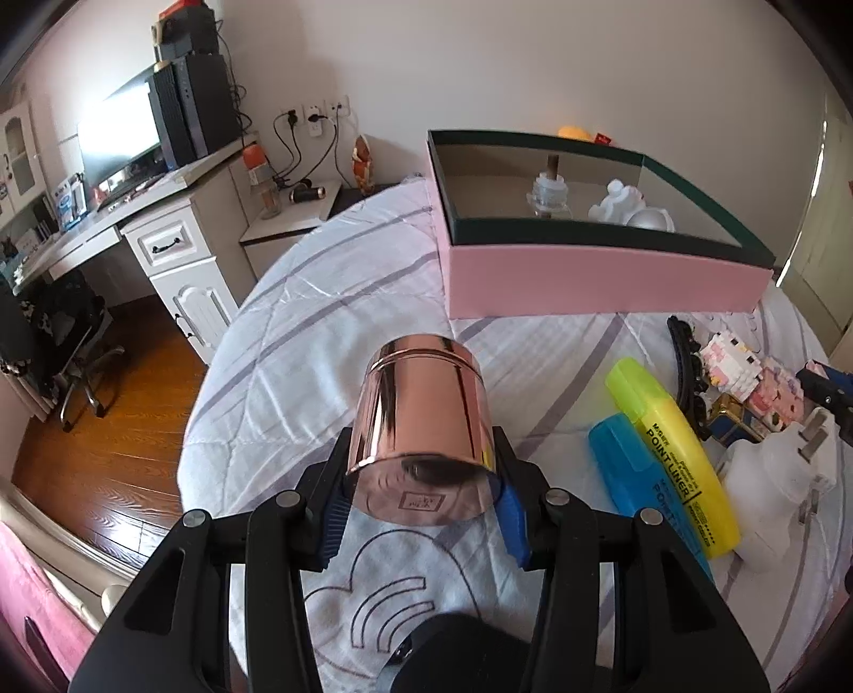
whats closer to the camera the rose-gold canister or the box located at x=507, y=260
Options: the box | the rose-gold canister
the rose-gold canister
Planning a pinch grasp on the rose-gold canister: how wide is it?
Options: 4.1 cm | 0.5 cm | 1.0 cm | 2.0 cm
4.1 cm
